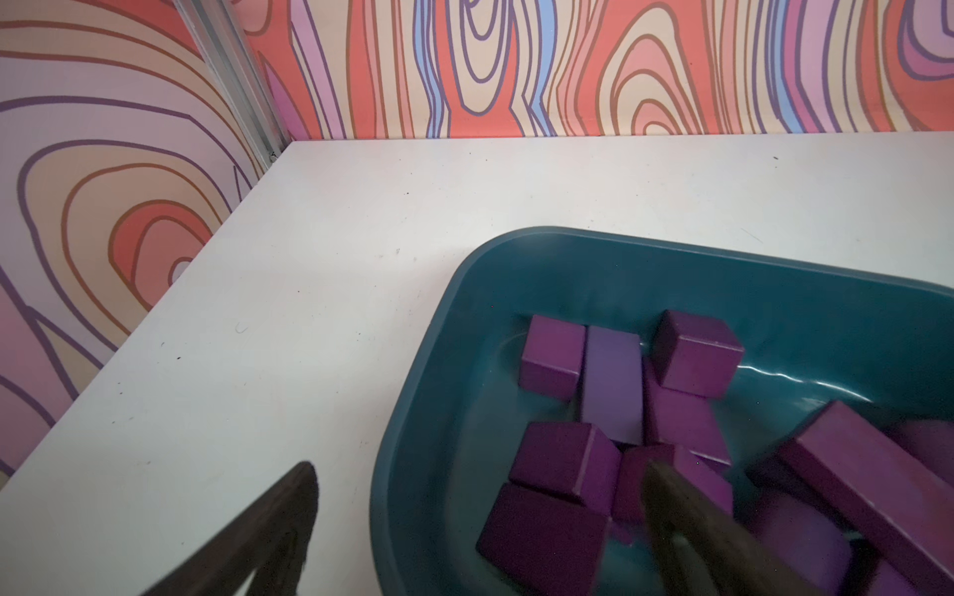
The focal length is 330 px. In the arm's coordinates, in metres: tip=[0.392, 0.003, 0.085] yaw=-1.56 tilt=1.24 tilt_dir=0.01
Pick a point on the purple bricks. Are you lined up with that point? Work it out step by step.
Purple bricks: pixel (562, 459)
Going straight down, the gripper lands at: (482, 534)
Gap right in the picture ~ 0.035 m
Gap up in the picture ~ 0.022 m
Picture right, in the arm's axes = (cos(yaw), sin(yaw)) = (cos(-1.56), sin(-1.56)) = (0.011, -1.000)
Picture up, in the arm's axes = (-sin(yaw), cos(yaw)) = (1.000, 0.011)
Move = gap right * picture right + gap up * picture up = 0.035 * (0.011, -1.000) + 0.022 * (1.000, 0.011) = (0.022, -0.035) m
Goal = tip + move = (0.392, 0.003) + (0.022, -0.035) = (0.414, -0.032) m
Length of the move = sqrt(0.022**2 + (-0.035)**2) = 0.041 m
Lined up (within 0.02 m)? 0.041 >= 0.02, so no
